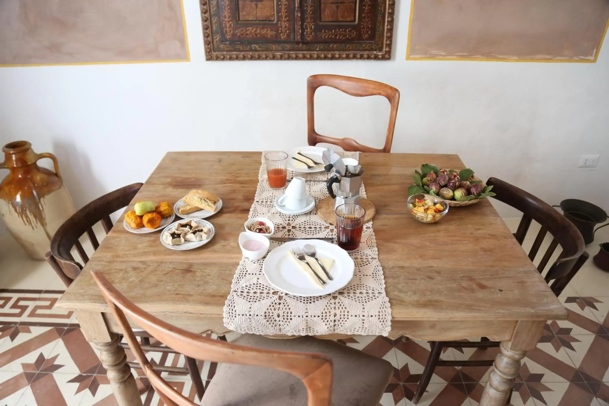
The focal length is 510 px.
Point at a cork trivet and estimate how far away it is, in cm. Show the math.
Location: (330, 210)
Edges: (317, 210), (376, 210)
Apparent size = 376 − 317 = 59 px
True size ≈ 19.5 cm
Depth = focal length × true size / apparent size = 510 × 19.5 / 59 = 168.6 cm
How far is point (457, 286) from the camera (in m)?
1.368
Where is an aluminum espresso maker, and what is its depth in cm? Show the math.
Location: (342, 179)
Edges: (329, 148), (355, 204)
Apparent size = √((355 − 329)² + (204 − 148)²) = 62 px
True size ≈ 20.0 cm
Depth = focal length × true size / apparent size = 510 × 20.0 / 62 = 164.5 cm
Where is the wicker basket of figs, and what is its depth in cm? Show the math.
Location: (450, 185)
Edges: (412, 178), (494, 193)
Apparent size = √((494 − 412)² + (193 − 178)²) = 83 px
True size ≈ 28.3 cm
Depth = focal length × true size / apparent size = 510 × 28.3 / 83 = 173.9 cm
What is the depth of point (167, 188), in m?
1.842
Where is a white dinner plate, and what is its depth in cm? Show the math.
Location: (298, 276)
Edges: (262, 269), (354, 268)
Apparent size = √((354 − 262)² + (269 − 268)²) = 92 px
True size ≈ 25.5 cm
Depth = focal length × true size / apparent size = 510 × 25.5 / 92 = 141.4 cm
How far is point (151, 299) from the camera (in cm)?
133.3
